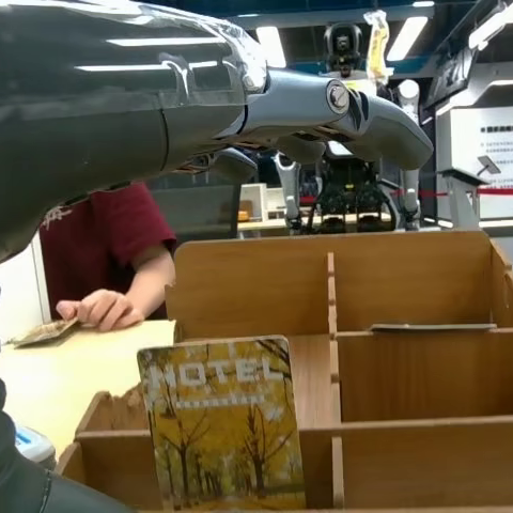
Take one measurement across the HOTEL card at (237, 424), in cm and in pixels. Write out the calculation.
Physical span ~ 5.3 cm
Edges: (151, 435), (295, 418)
Apparent span = sqrt((295 - 151)**2 + (435 - 418)**2) = 145 px
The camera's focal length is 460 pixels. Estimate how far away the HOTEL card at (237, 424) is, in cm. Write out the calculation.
Depth = focal length * physical span / apparent span = 460 * 5.3 / 145 = 16.8 cm
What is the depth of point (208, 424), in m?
0.165
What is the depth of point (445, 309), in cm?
27.8
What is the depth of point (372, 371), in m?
0.209
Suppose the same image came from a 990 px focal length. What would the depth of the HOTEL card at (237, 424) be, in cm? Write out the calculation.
Depth = focal length * physical span / apparent span = 990 * 5.3 / 145 = 36.2 cm
